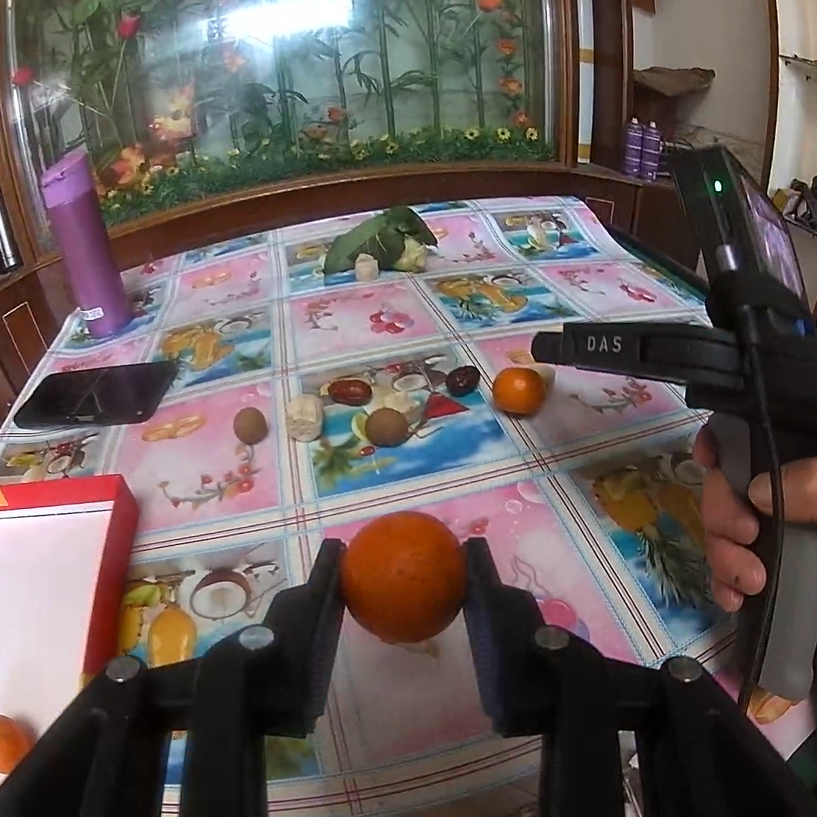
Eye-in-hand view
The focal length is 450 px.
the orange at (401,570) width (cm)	2.9
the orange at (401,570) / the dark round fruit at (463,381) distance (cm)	22.9
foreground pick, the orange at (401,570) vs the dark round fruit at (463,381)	orange
